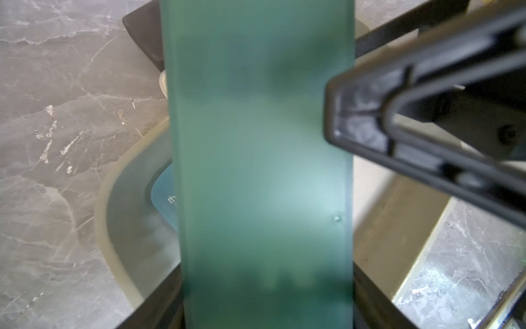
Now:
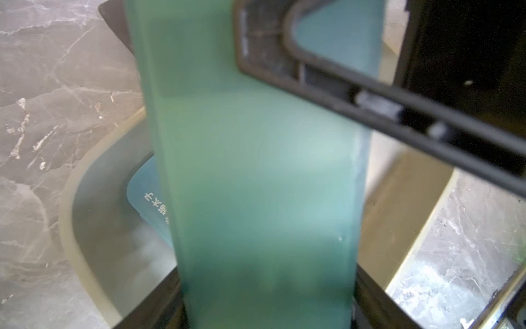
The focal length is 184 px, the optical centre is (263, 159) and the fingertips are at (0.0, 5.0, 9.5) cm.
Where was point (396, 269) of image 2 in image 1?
[408, 271]
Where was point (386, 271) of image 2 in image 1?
[398, 272]
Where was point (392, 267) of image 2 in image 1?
[403, 269]
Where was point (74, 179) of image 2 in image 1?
[107, 184]
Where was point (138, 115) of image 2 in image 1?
[162, 125]
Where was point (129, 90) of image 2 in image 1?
[150, 97]
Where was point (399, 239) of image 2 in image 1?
[409, 240]
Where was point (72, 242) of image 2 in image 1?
[108, 243]
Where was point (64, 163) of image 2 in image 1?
[90, 167]
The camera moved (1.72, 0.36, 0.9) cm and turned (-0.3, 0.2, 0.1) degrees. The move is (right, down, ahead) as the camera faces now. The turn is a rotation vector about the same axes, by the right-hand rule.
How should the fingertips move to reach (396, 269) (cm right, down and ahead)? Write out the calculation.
In image 1: (408, 271)
Lens distortion: small
With the camera's turn undone = (408, 271) rotated by (0.3, -0.2, -0.1) degrees = (407, 269)
Disparity in x = 407 - 396 = 11 px
Pixels from centre = 407 - 263 = 144 px
Depth = (focal length · move right - pixels from centre · move ahead) / disparity = (184 · 1.72 - 144 · 0.9) / 11 = (316.48 - 129.6) / 11 = 186.88 / 11 = 17.0 cm
Right of the camera ≈ 12.3 cm
Down from the camera ≈ 9.6 cm
Offset = (right, down, depth) - fingertips = (12.3, 9.6, 17.0) - (0.0, 5.0, 9.5) = (12.3, 4.6, 7.5) cm
Between the fingers? no
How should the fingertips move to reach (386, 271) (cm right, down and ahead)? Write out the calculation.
In image 1: (398, 272)
Lens distortion: small
With the camera's turn undone = (398, 272) rotated by (0.3, -0.2, -0.1) degrees = (397, 270)
Disparity in x = 397 - 386 = 11 px
Pixels from centre = 397 - 263 = 134 px
Depth = (focal length · move right - pixels from centre · move ahead) / disparity = (184 · 1.72 - 134 · 0.9) / 11 = (316.48 - 120.6) / 11 = 195.88 / 11 = 17.8 cm
Right of the camera ≈ 12.0 cm
Down from the camera ≈ 10.1 cm
Offset = (right, down, depth) - fingertips = (12.0, 10.1, 17.8) - (0.0, 5.0, 9.5) = (12.0, 5.1, 8.3) cm
Between the fingers? no
